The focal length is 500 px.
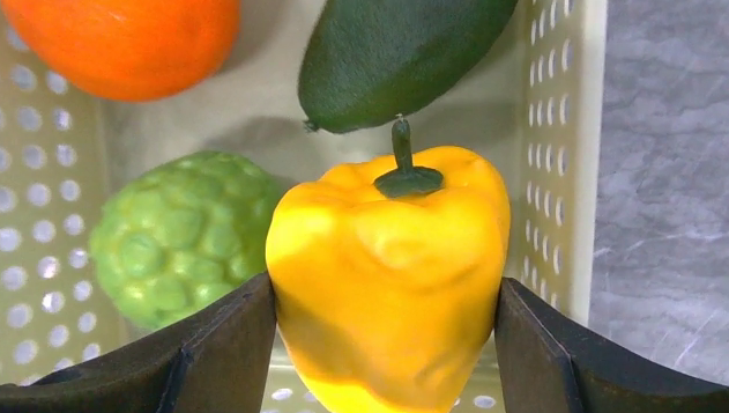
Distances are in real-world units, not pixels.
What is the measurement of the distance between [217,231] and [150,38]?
6.6 cm

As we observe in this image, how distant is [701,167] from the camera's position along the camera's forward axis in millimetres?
200

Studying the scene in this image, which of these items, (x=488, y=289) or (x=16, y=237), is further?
(x=16, y=237)

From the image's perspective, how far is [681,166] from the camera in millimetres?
201

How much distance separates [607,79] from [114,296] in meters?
0.206

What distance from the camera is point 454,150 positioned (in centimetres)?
15.8

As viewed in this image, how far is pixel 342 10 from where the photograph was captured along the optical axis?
6.62 inches

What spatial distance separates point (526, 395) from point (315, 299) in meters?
0.060

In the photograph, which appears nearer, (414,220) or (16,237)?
(414,220)

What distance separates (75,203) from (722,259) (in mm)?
281

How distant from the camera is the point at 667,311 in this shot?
0.210 meters

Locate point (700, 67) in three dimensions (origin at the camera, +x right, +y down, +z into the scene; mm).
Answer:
(137, -57, 194)

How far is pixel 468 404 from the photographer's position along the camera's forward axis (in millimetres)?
204

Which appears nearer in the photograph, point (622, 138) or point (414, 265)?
point (414, 265)

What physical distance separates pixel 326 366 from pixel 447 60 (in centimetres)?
10.4

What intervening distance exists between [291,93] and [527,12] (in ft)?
0.345

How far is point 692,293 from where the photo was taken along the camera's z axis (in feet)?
0.680

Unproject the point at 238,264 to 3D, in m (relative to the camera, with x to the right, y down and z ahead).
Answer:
(-0.042, 0.020, 0.173)

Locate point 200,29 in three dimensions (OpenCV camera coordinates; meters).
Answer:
(-0.055, -0.060, 0.177)

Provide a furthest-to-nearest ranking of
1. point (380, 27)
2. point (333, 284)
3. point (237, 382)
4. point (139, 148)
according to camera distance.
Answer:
1. point (139, 148)
2. point (380, 27)
3. point (333, 284)
4. point (237, 382)

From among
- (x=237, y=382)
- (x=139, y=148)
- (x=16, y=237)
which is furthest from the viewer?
(x=139, y=148)

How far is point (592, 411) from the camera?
0.220 ft

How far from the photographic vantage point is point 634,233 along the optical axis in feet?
0.683
